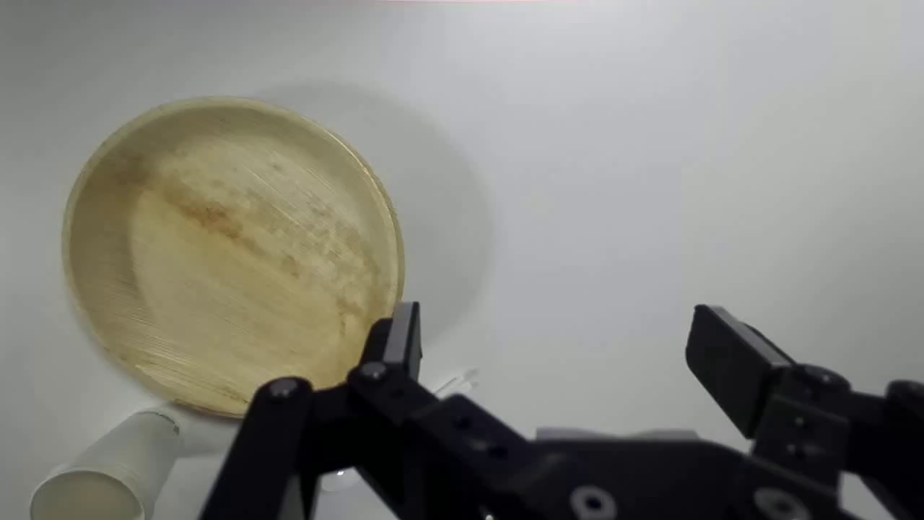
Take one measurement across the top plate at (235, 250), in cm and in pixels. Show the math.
True size: about 24.9 cm
Edge pixels: (139, 379), (318, 126)
Size in pixels = sqrt((318 - 139)^2 + (379 - 126)^2) = 310 px
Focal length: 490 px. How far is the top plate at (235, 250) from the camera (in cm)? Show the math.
Distance = focal length * true size / size in pixels = 490 * 24.9 / 310 = 39.4 cm
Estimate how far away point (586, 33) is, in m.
0.41
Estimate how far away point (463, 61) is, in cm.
40.4
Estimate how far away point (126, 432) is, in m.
0.41
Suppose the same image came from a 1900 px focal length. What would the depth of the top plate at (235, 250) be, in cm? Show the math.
Distance = focal length * true size / size in pixels = 1900 * 24.9 / 310 = 152.6 cm
